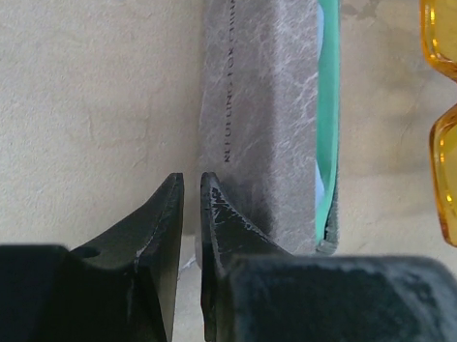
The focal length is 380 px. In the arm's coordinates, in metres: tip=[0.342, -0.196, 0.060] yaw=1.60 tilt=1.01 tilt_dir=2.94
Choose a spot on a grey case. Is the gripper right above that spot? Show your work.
Grey case: at (260, 66)
Where the gripper would land: (165, 178)
Offset right in the image ≈ 0.014 m
Offset up in the image ≈ 0.040 m
Image right, in the arm's axes = (cos(yaw), sin(yaw)) = (cos(1.60), sin(1.60)) = (-0.029, 1.000)
Image up, in the arm's axes = (-sin(yaw), cos(yaw)) = (-1.000, -0.029)
Move = offset right × image right + offset up × image up = 0.014 × (-0.029, 1.000) + 0.040 × (-1.000, -0.029) = (-0.040, 0.013) m
Goal = tip + move = (0.342, -0.196) + (-0.040, 0.013) = (0.302, -0.183) m
Length of the move = √((-0.040)² + 0.013²) = 0.042 m
Lined up (within 0.02 m)? 0.042 ≥ 0.02, so no
